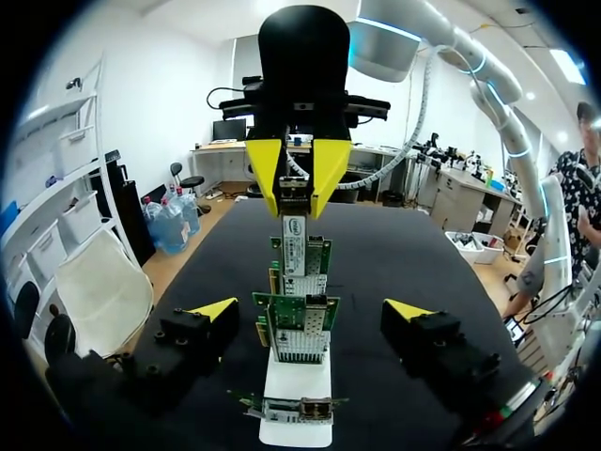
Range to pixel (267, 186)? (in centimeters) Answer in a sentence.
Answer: I'd estimate 12.4 centimetres.
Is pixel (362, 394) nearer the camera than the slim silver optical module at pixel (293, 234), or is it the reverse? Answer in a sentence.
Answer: The slim silver optical module at pixel (293, 234) is closer to the camera.
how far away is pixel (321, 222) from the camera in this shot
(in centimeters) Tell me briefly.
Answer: 54.8 centimetres or so.
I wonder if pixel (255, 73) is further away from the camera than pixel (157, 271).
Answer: Yep.
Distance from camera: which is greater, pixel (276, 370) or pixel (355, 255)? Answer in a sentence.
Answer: Pixel (355, 255) sits farther back.
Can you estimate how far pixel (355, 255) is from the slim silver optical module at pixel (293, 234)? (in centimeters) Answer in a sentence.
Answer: That's roughly 32.3 centimetres.
